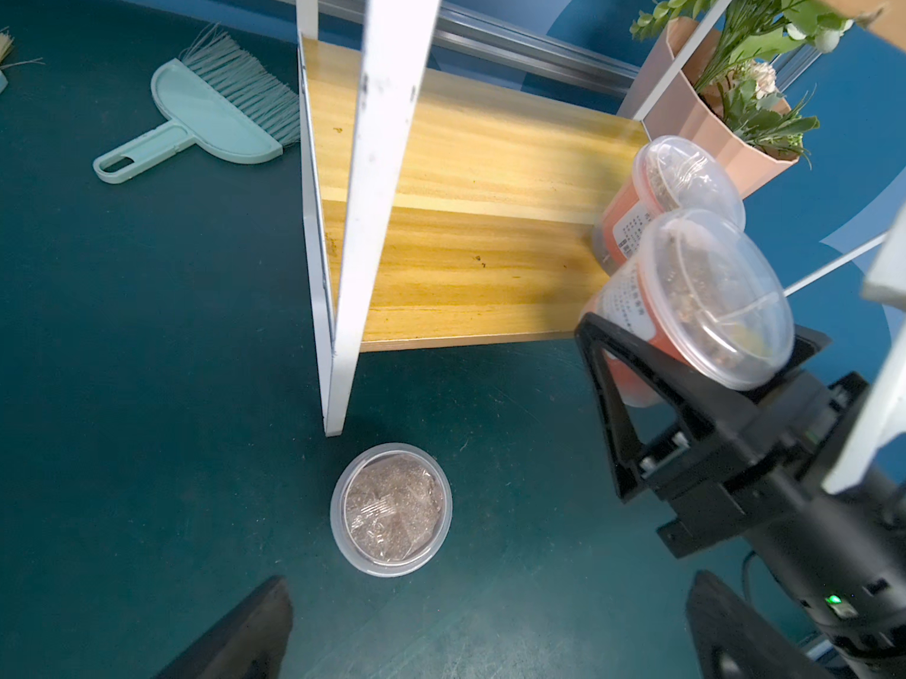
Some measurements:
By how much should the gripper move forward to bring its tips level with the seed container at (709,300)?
Close to 90 millimeters.
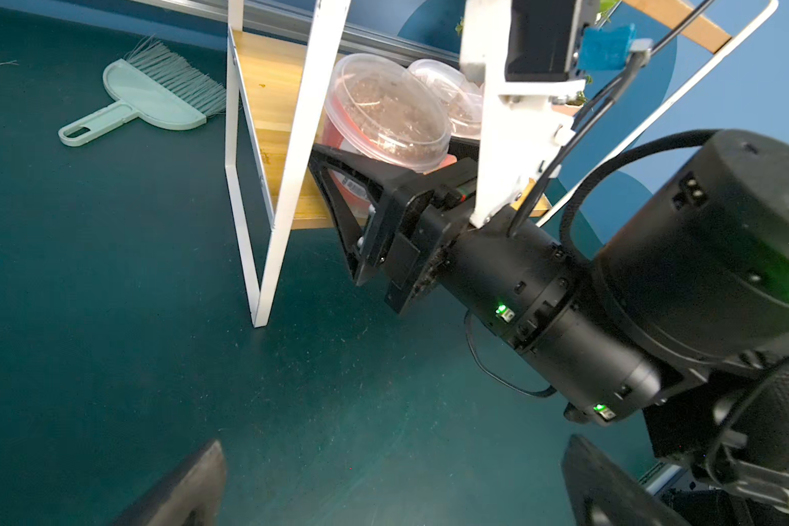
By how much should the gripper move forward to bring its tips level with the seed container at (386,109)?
Close to 139 millimeters.
